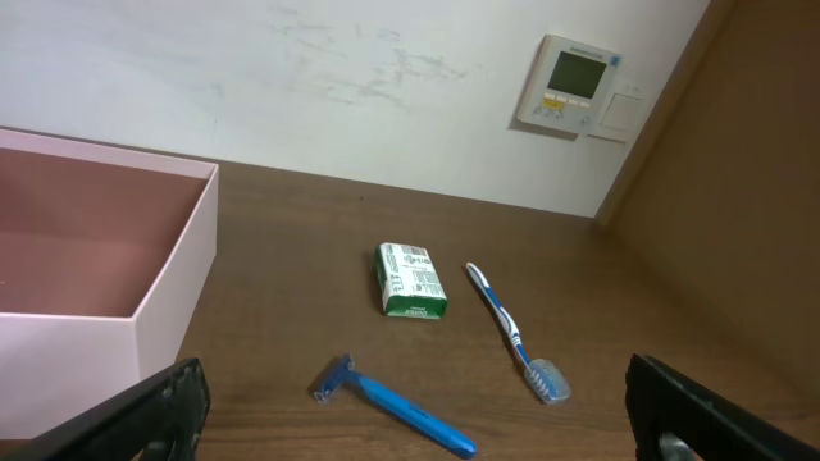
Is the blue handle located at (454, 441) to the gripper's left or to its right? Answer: Right
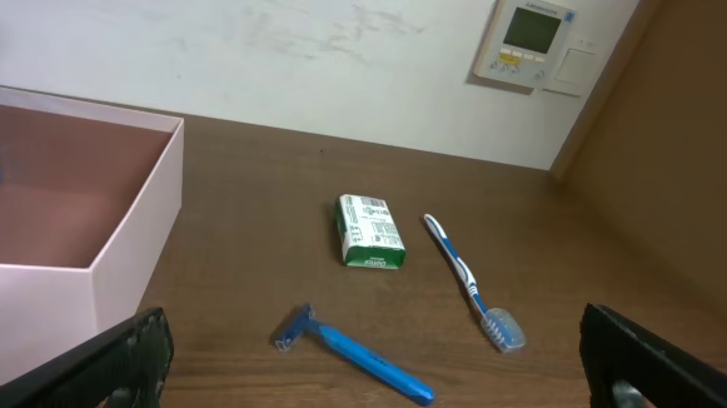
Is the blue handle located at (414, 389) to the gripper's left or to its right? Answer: Right
